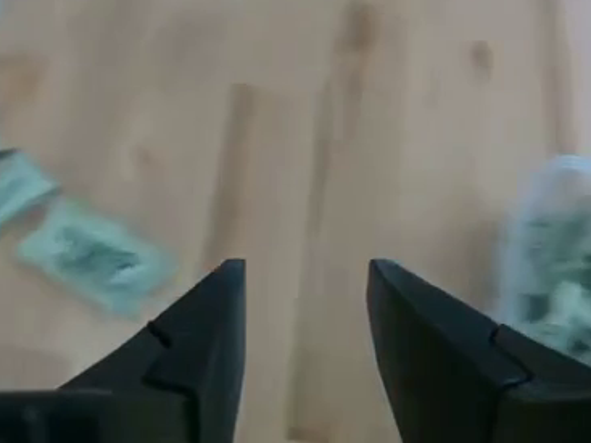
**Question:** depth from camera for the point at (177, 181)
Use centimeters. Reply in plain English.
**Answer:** Along the camera's viewing axis, the point at (177, 181) is 23.0 centimeters out.

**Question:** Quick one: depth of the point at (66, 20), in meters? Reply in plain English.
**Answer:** From the viewpoint of this photo, the point at (66, 20) is 0.247 meters away.

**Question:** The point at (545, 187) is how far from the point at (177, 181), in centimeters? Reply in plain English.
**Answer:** The direct distance between the point at (177, 181) and the point at (545, 187) works out to 17.6 centimeters.

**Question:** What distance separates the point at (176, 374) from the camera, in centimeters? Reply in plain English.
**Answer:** The point at (176, 374) lies at roughly 6.2 centimeters from the camera.

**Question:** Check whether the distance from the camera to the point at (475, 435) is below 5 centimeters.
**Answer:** No

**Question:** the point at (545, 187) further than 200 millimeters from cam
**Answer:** Yes

